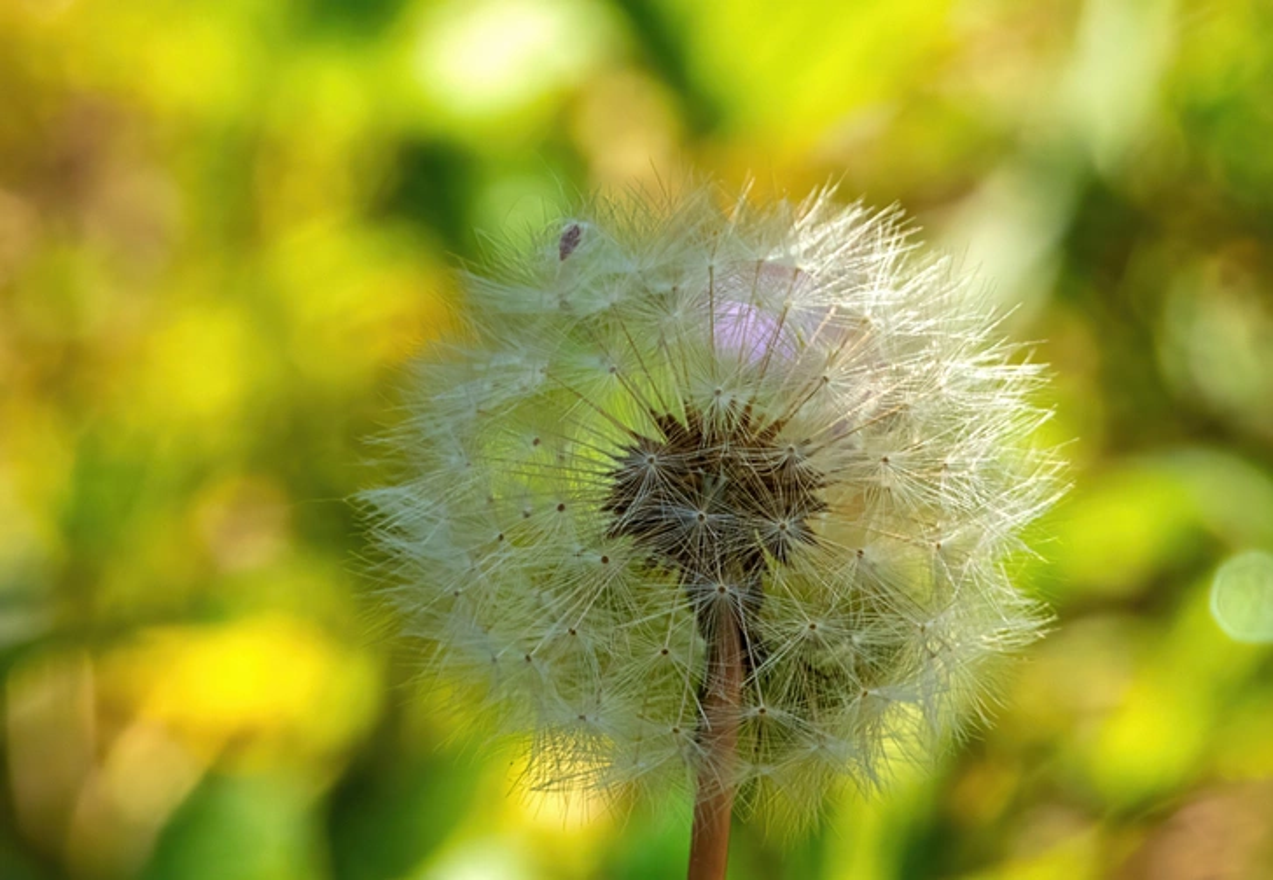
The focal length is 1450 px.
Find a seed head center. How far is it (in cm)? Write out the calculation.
Location: (714, 495)
Opposite edges: (609, 487), (824, 506)
Size in the image = sqrt((824 - 609)^2 + (506 - 487)^2) = 216 px
Actual size: about 1.4 cm
Depth = focal length * actual size / size in the image = 1450 * 1.4 / 216 = 9.4 cm
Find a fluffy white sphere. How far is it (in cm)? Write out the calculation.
Location: (717, 495)
Opposite edges: (376, 511), (1053, 474)
Size in the image = sqrt((1053 - 376)^2 + (511 - 474)^2) = 678 px
Actual size: about 4.5 cm
Depth = focal length * actual size / size in the image = 1450 * 4.5 / 678 = 9.6 cm
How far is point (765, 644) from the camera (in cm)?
9.2
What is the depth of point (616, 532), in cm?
9.4
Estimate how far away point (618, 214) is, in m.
0.107
